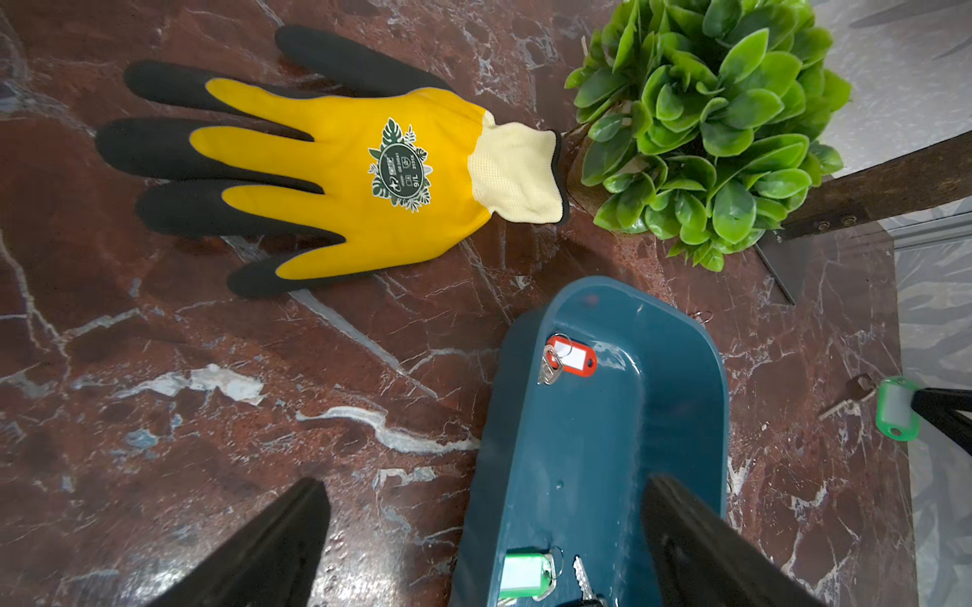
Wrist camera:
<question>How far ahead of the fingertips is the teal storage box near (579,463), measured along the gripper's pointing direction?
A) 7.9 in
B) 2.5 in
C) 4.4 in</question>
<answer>C) 4.4 in</answer>
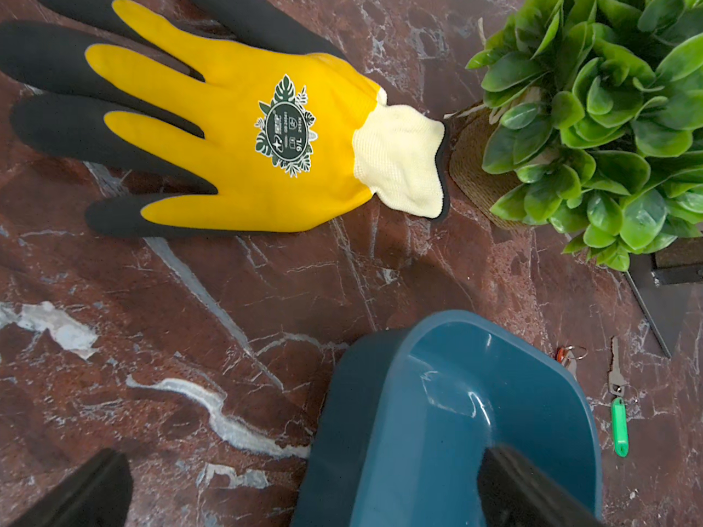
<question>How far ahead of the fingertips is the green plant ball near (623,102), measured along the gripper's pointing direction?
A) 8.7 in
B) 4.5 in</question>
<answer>B) 4.5 in</answer>
